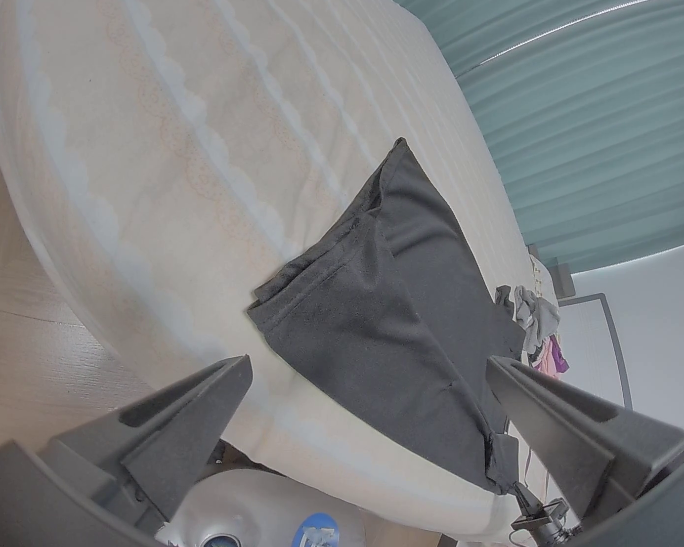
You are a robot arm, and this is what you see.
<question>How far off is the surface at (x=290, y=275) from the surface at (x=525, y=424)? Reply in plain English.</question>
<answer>140 millimetres</answer>
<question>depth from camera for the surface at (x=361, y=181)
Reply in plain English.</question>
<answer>It's about 238 millimetres away.</answer>
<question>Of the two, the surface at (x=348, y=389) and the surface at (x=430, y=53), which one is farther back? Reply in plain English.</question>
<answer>The farther one is the surface at (x=430, y=53).</answer>
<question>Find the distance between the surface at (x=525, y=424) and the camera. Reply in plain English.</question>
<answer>Estimated at 65 millimetres.</answer>
